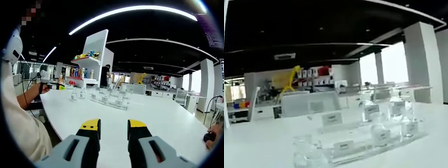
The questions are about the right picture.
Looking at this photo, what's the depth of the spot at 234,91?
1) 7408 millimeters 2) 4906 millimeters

2)

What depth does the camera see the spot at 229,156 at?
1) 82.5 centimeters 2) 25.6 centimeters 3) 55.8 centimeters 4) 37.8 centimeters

4)

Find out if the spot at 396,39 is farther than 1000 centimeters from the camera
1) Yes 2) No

2)

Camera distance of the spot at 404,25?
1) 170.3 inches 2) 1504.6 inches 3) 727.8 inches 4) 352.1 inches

1)

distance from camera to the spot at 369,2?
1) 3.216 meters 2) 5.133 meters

1)

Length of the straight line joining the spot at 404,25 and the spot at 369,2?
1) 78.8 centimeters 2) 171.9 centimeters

2)

